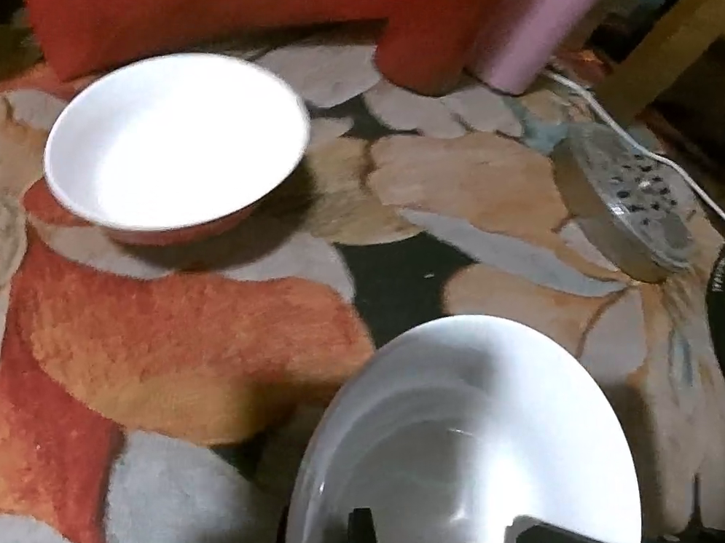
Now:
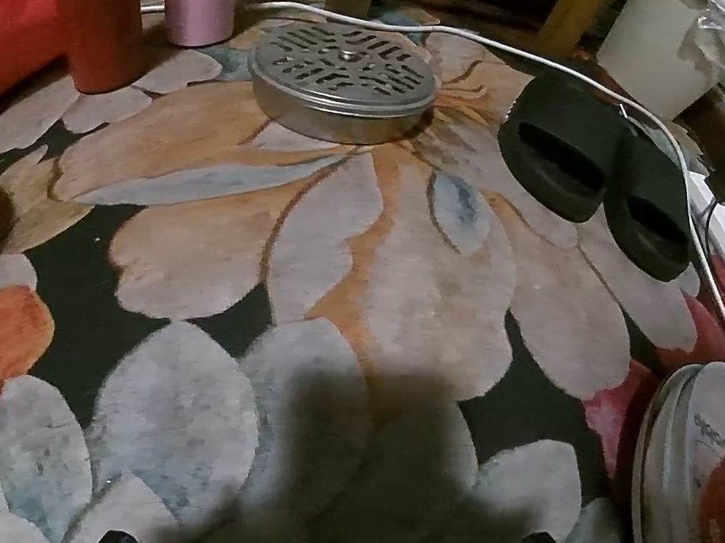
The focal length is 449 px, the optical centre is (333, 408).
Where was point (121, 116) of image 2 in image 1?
[436, 131]
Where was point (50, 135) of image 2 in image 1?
[350, 108]
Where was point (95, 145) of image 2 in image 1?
[416, 153]
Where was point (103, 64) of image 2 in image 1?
[438, 65]
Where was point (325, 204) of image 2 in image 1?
[613, 333]
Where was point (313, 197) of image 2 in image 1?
[606, 321]
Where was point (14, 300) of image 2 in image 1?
[321, 303]
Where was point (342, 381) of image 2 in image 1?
hidden
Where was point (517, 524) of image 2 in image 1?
out of view
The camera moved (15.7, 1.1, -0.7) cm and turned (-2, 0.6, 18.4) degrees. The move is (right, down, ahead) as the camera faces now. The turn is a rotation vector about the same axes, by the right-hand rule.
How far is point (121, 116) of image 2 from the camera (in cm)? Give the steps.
Match in image 1: (436, 131)
Lens distortion: too large to triangulate
Depth ≈ 24.9 cm
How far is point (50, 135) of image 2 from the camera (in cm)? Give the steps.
Match in image 1: (350, 108)
Lens distortion: too large to triangulate
Depth ≈ 23.5 cm
